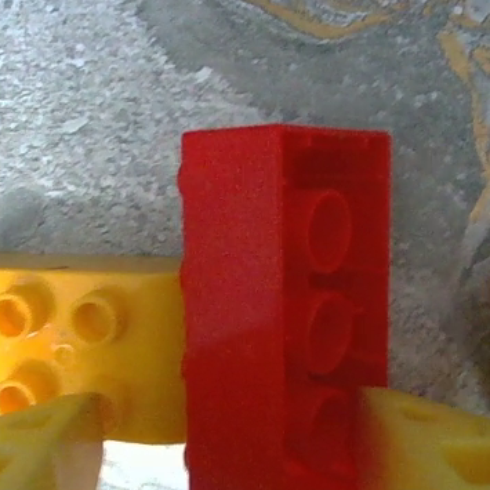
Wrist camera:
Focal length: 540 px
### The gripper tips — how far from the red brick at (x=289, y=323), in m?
About 0.029 meters

